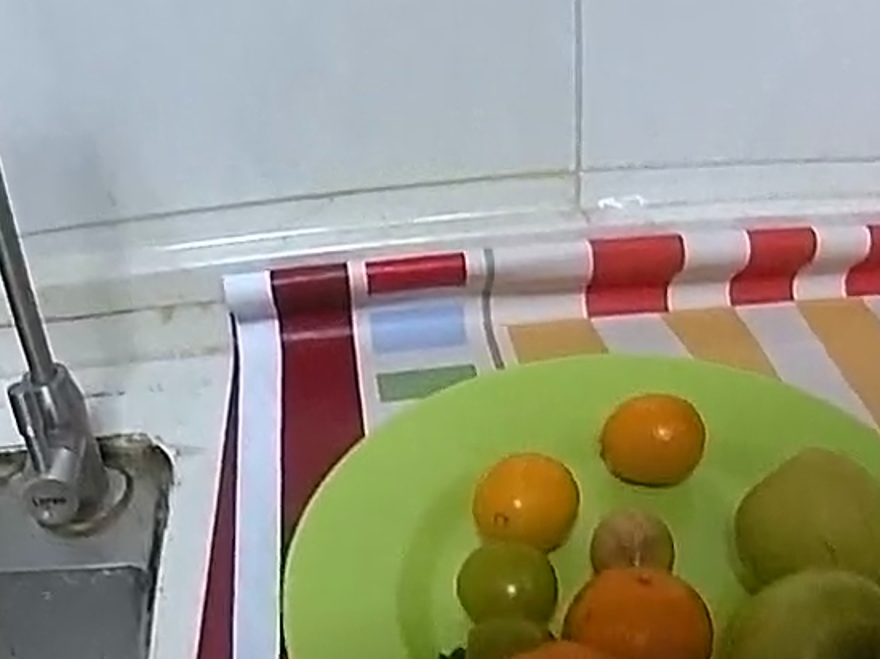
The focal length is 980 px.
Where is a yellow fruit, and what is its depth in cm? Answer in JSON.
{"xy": [530, 496], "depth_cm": 29.2}
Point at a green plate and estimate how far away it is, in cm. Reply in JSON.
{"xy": [388, 525], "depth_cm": 31.4}
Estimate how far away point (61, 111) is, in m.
0.390
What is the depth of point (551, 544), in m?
0.295
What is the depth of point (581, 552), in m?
0.306
